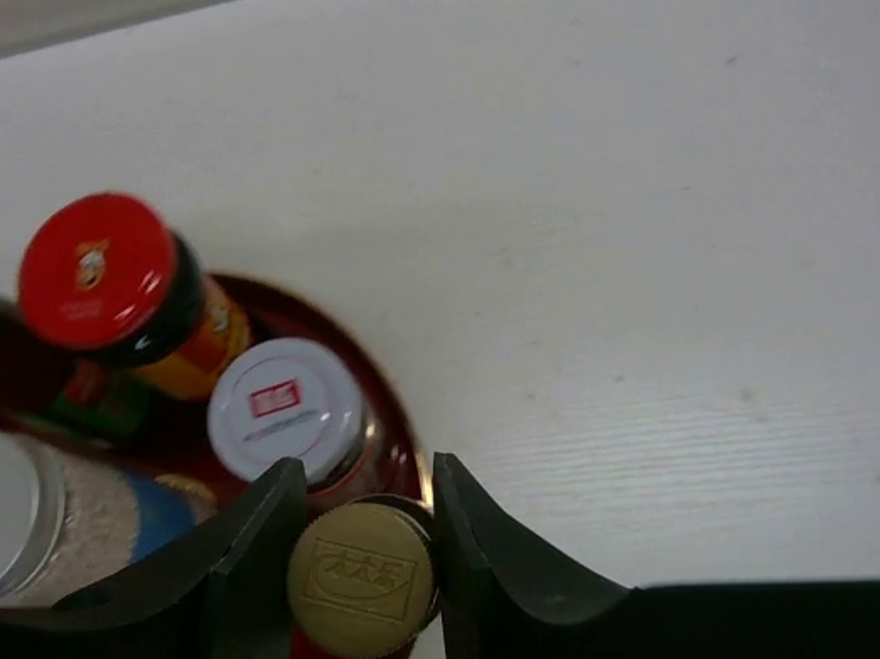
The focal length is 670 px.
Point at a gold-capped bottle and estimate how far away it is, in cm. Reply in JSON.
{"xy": [361, 578], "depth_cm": 10.4}
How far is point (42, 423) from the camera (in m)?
0.316
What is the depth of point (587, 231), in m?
0.371
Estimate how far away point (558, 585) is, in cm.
7.6
